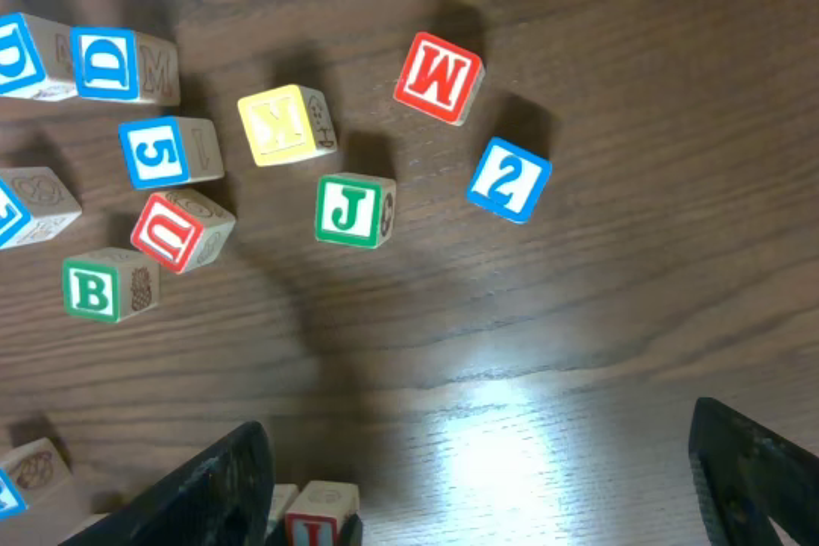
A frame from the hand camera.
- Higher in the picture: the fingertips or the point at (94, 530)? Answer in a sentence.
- The fingertips are higher in the picture.
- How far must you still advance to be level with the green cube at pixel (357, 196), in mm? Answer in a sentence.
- To be level with the green cube at pixel (357, 196), the gripper must still advance 145mm.
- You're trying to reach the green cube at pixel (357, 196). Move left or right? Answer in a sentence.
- In this image, the green cube at pixel (357, 196) sits on the gripper's left.
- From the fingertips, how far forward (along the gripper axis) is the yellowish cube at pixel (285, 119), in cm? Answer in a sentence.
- Along where the gripper points, the separation between its tips and the yellowish cube at pixel (285, 119) is 15cm.
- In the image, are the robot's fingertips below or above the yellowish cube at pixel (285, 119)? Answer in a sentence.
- In the image, the robot's fingertips are below the yellowish cube at pixel (285, 119).
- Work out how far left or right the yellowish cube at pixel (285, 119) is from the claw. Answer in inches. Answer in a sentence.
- The lateral shift required before the jaws line up with the yellowish cube at pixel (285, 119) is 3in to the left.
